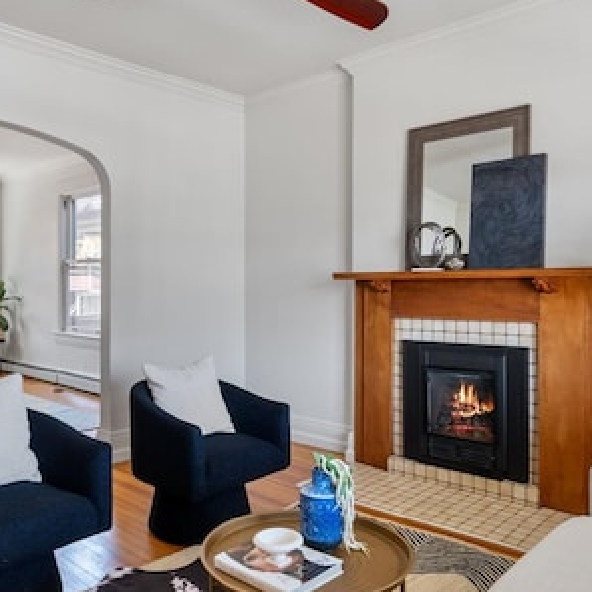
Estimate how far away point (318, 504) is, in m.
1.95
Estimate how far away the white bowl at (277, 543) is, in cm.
189.4
